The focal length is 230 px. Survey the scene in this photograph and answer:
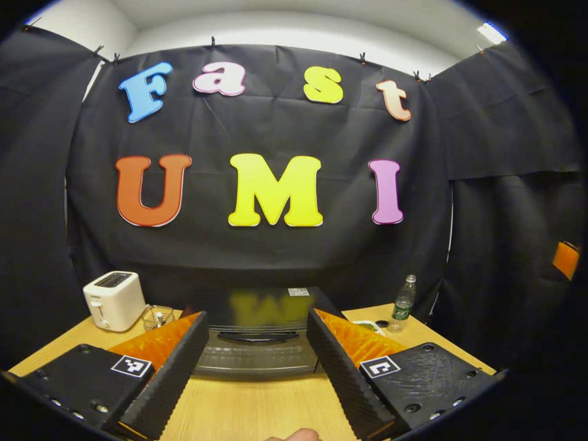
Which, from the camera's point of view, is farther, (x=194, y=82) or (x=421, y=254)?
(x=421, y=254)

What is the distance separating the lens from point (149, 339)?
8.5cm

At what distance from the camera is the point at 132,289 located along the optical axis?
0.513 metres

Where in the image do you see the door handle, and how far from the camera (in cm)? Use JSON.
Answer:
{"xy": [257, 337], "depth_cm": 31.4}

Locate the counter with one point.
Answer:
(251,414)

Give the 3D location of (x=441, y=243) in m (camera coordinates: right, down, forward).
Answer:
(0.749, 0.130, 0.928)

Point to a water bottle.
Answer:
(402,303)

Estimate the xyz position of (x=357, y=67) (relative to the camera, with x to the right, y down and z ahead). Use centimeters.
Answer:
(37.0, -87.9, 84.9)

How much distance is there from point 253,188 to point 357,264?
20.34 inches

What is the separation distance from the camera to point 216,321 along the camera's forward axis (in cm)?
34.0

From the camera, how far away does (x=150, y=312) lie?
1.899 ft

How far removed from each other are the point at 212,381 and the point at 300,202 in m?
0.688

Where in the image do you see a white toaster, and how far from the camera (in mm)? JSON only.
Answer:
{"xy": [114, 300], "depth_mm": 397}

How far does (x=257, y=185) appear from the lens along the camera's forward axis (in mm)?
765

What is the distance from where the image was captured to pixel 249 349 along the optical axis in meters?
0.328

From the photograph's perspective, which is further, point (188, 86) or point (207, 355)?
point (188, 86)

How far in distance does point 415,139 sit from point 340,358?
107.4 centimetres

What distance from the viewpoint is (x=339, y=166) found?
0.838 metres

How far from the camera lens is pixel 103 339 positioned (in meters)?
0.338

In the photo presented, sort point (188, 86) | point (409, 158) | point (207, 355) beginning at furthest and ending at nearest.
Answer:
point (409, 158) → point (188, 86) → point (207, 355)

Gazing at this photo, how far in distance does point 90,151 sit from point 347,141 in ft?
3.470

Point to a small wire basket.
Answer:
(158,317)
